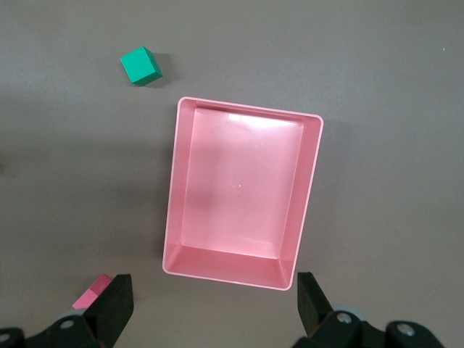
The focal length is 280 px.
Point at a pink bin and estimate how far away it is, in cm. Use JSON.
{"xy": [172, 195], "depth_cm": 50.7}
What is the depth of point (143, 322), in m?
0.658
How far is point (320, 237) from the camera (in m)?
0.600
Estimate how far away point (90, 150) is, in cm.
58.7
